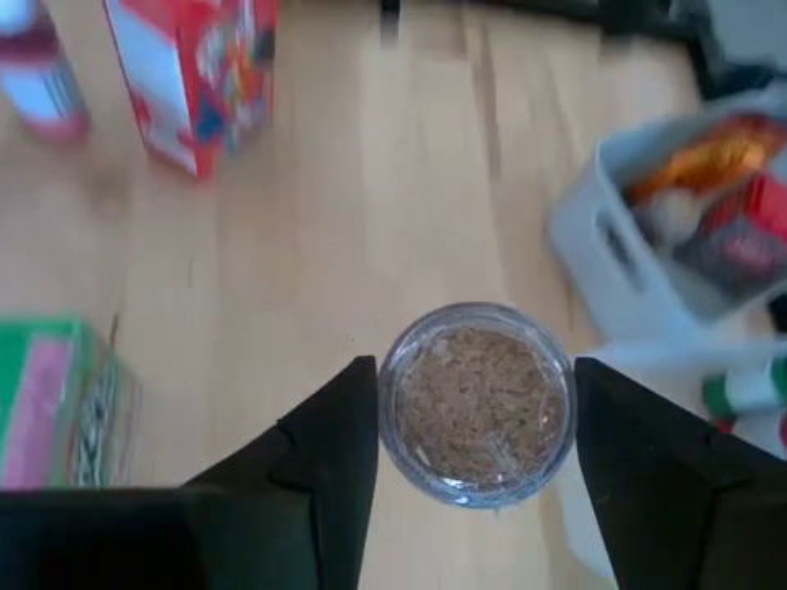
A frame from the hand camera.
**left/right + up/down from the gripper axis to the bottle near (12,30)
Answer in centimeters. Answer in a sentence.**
The gripper should go 20.3 cm to the left and 8.3 cm up.

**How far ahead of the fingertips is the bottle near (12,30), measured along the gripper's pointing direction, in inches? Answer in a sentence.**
The axial distance from the jaws to the bottle near (12,30) is 6.8 in.

